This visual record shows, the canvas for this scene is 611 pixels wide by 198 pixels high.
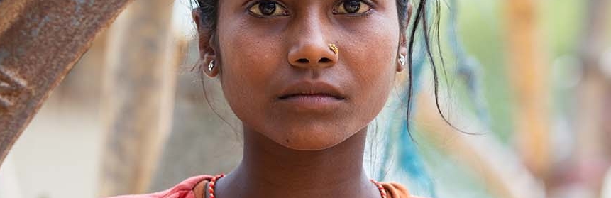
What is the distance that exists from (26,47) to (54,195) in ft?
18.1

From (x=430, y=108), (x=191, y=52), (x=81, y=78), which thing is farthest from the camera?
(x=81, y=78)

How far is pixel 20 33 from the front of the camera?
1101 mm

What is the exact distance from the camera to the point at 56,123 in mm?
6324

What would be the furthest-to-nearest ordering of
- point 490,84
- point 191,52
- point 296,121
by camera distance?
point 490,84 → point 191,52 → point 296,121

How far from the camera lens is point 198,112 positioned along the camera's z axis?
2.58m

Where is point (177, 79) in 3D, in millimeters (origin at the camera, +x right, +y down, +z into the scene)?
(-315, -47, 2669)

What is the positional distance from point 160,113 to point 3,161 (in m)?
1.37

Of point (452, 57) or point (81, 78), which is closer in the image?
point (452, 57)

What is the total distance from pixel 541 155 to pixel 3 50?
428 cm

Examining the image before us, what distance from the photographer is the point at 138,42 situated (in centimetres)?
250

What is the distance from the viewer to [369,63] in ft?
4.56

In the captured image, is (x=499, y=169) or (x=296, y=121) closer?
(x=296, y=121)

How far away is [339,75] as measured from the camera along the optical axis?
4.45ft

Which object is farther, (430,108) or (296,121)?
(430,108)

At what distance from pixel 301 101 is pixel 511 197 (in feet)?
13.1

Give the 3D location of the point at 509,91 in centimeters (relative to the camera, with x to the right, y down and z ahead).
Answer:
(97, -3, 510)

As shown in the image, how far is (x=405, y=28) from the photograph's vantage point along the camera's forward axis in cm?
162

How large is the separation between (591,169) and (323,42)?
158 inches

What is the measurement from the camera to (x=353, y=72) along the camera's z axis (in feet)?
4.51

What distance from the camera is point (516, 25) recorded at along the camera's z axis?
4.59 m

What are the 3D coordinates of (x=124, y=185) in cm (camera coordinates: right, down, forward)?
(-41, 20, 248)

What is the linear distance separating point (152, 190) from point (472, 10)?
54.8 ft
